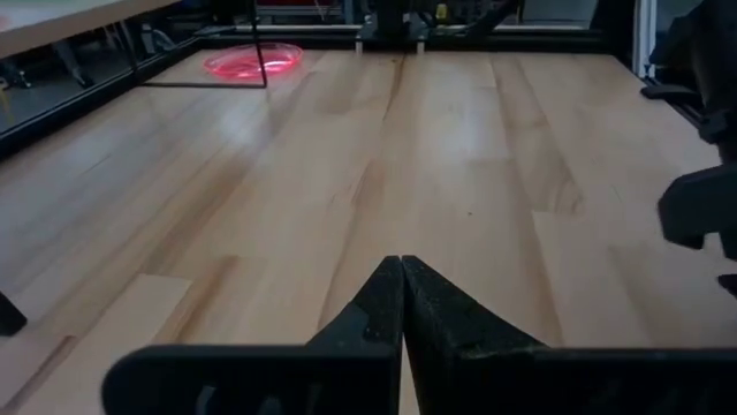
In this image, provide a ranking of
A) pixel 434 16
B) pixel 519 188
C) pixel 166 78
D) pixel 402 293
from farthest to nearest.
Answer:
pixel 434 16, pixel 166 78, pixel 519 188, pixel 402 293

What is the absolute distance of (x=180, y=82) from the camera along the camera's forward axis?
0.554 meters

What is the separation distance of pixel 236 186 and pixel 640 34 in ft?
1.946

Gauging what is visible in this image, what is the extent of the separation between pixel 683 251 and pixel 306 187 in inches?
11.40

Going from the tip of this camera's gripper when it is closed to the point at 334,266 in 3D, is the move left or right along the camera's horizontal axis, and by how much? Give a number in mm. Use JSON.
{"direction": "left", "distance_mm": 35}

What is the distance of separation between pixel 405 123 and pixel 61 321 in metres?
0.347

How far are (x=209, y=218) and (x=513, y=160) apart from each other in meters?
0.278

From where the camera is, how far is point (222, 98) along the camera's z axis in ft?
1.653

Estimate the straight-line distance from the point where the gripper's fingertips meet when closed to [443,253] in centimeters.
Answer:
15.7

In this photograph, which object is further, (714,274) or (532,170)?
(532,170)

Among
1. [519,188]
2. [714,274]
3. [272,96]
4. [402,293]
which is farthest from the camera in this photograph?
[272,96]

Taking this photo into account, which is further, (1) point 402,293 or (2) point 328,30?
(2) point 328,30

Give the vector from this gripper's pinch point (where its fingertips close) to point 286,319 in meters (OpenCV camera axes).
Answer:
(-0.060, 0.044, 0.109)

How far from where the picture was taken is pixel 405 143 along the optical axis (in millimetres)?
390

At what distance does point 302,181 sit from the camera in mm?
337

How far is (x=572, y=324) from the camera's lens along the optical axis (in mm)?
215

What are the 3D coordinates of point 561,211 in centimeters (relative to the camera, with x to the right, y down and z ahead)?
(15.2, -0.1, 29.7)

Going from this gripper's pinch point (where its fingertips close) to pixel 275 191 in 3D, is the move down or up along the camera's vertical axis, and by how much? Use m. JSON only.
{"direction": "up", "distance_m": 0.037}

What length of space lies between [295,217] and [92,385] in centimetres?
15.9

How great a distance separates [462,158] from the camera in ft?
1.193

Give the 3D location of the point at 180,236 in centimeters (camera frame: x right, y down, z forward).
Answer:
(-14.2, 1.8, 27.6)

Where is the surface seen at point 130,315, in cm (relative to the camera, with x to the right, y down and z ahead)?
(-14.4, 6.1, 22.1)

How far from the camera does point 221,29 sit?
74.0 cm

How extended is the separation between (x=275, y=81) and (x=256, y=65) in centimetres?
7.5

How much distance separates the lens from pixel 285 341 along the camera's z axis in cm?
20.7

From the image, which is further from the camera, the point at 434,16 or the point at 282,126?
the point at 434,16

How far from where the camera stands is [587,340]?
20.6 cm
